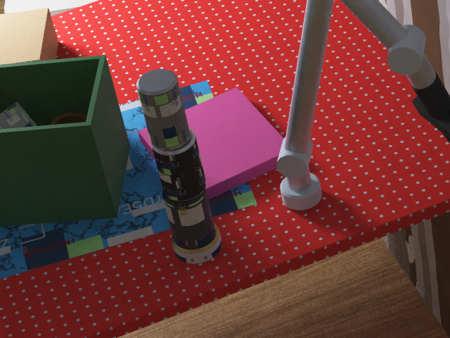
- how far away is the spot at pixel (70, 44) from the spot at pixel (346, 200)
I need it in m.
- approximately 0.81 m
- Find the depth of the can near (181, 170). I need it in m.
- approximately 2.35 m
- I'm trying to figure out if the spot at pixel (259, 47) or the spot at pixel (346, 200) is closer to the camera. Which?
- the spot at pixel (346, 200)
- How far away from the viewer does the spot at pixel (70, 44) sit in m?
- approximately 3.05 m
